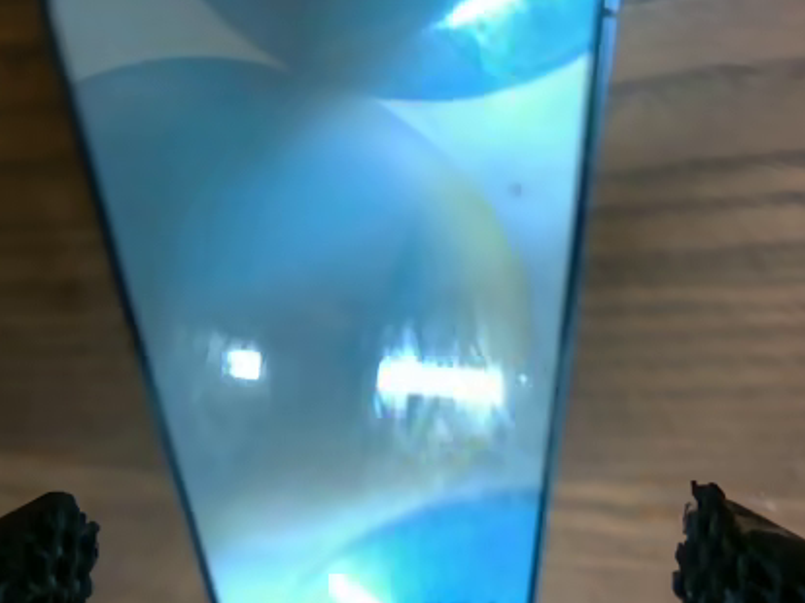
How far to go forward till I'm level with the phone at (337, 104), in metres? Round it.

0.02 metres ahead.

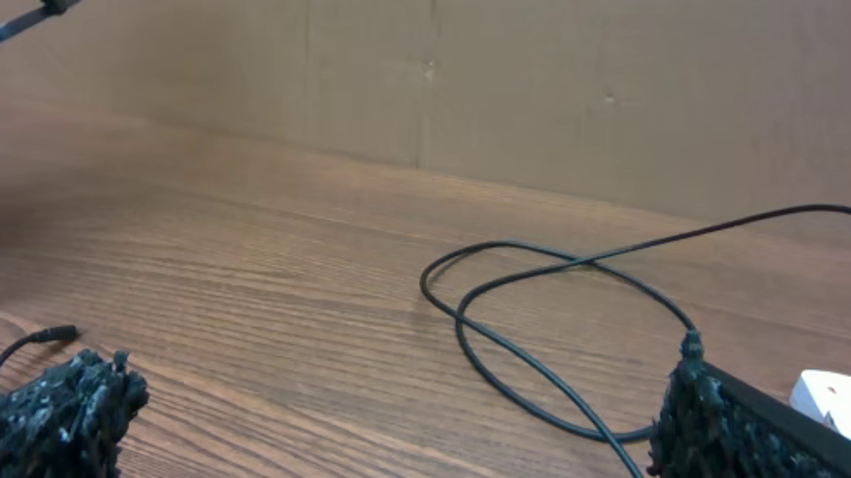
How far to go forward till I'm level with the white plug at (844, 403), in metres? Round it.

0.17 metres ahead.

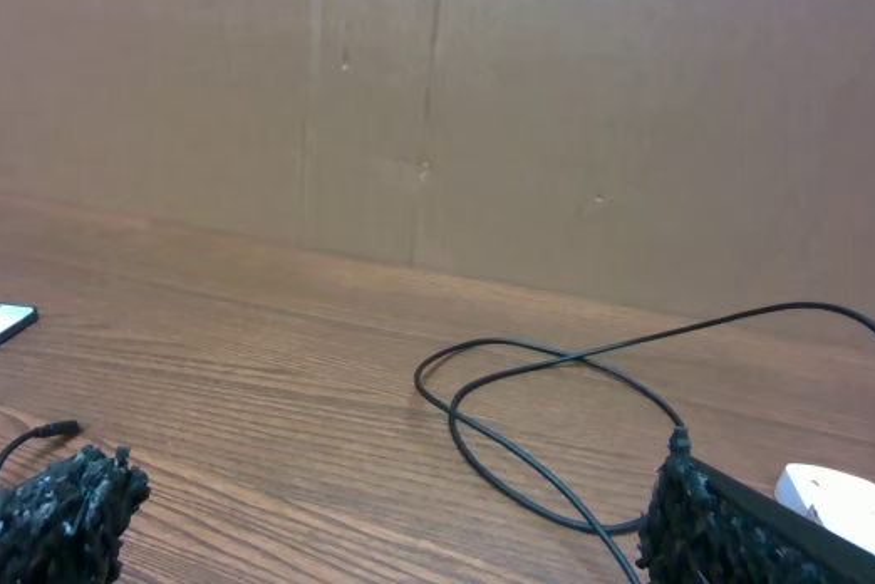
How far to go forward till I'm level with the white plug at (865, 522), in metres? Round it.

0.13 metres ahead.

